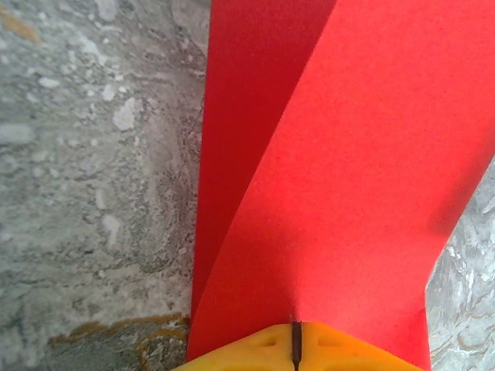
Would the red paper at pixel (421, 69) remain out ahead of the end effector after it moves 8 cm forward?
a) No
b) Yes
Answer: a
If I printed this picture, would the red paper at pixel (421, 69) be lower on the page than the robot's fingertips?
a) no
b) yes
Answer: a
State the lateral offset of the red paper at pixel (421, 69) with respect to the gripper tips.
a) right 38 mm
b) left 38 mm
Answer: a
